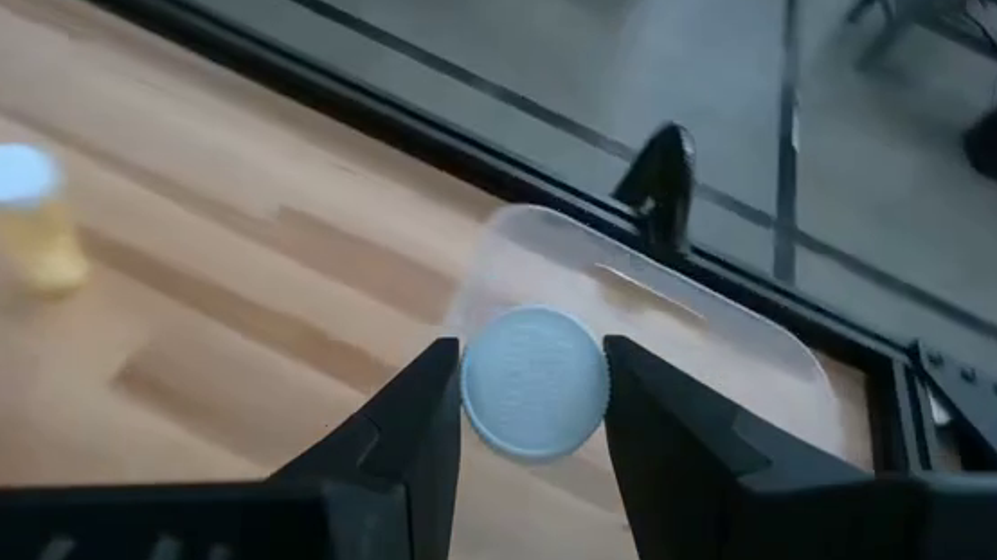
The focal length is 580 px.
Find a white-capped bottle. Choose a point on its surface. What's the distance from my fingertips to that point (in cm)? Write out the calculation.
Where the fingertips would meet: at (543, 359), depth ~ 10.9 cm
White-capped bottle: at (529, 379), depth ~ 9.8 cm
Ahead = object depth - fingertip depth = 9.8 - 10.9 = -1.1 cm
Right of the fingertips ~ -0.3 cm
Down from the fingertips ~ 0.1 cm
Straight-line distance = sqrt(ahead**2 + right**2 + down**2) = sqrt((-1.1)**2 + (-0.3)**2 + 0.1**2) = 1.1 cm
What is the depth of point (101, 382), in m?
0.214
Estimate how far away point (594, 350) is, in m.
0.098
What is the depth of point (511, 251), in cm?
31.3
